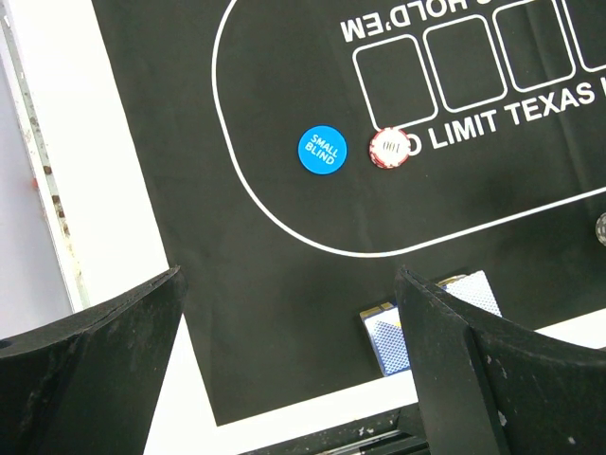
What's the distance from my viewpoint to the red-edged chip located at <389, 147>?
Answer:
38.1 centimetres
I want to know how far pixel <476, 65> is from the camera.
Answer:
39.3 centimetres
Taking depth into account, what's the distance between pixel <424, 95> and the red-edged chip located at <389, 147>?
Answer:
7.1 centimetres
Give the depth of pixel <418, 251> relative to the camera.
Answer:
39.0 centimetres
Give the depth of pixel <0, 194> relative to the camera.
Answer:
37.9 centimetres
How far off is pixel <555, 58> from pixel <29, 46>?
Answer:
55.8 centimetres
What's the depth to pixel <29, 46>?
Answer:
38.3 centimetres
